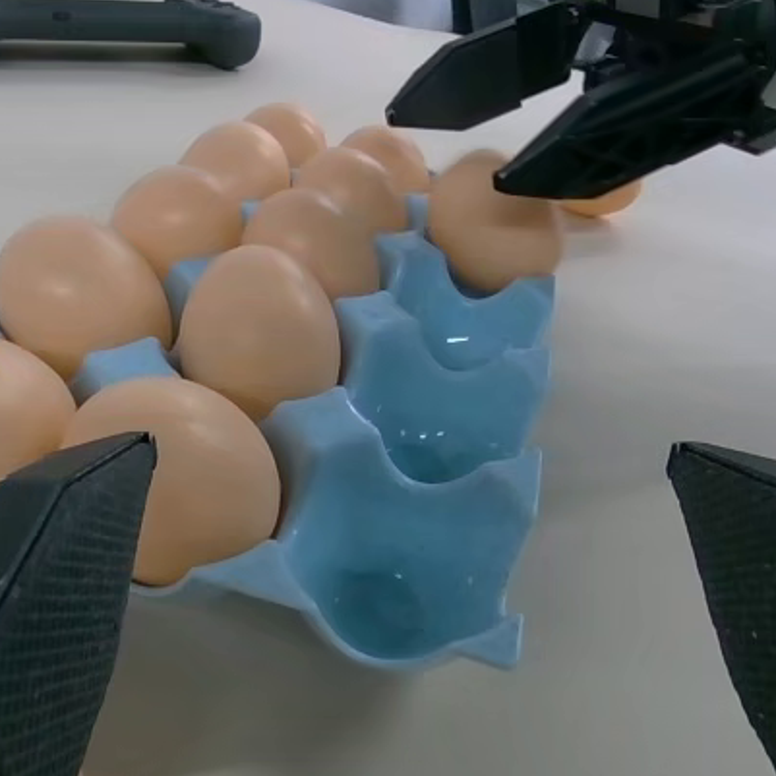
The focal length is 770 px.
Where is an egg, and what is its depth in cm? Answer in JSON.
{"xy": [496, 221], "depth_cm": 24.4}
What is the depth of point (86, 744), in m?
0.079
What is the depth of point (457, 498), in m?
0.166
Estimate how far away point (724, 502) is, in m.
0.091
